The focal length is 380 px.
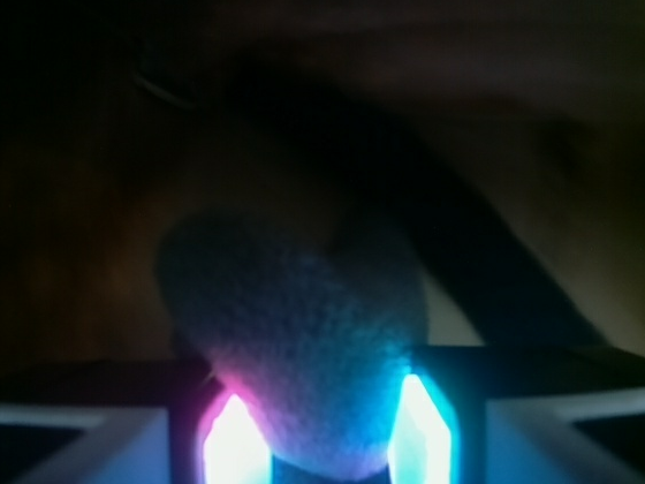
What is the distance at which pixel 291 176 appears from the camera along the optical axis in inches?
3.80

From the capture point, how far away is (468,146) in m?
0.094

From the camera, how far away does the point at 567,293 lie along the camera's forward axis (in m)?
0.087

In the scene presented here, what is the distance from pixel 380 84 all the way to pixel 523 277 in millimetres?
58

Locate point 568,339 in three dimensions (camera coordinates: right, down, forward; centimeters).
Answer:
(5.7, 2.2, 8.5)

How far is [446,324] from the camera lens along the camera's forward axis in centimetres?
8.8

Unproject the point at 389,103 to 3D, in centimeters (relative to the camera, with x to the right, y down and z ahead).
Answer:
(1.7, -3.5, 9.6)

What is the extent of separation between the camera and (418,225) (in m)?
0.092

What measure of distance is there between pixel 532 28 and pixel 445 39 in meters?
0.021

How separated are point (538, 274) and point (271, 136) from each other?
0.074 metres

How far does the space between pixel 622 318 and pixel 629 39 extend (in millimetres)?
69

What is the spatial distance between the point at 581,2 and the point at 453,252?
6.8cm

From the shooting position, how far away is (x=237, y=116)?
0.329 ft

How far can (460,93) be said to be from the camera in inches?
3.70

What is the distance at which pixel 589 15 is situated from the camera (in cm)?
8.7

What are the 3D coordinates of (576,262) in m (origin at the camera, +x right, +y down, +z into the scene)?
(0.060, 0.005, 0.088)

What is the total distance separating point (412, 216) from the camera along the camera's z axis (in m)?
0.092
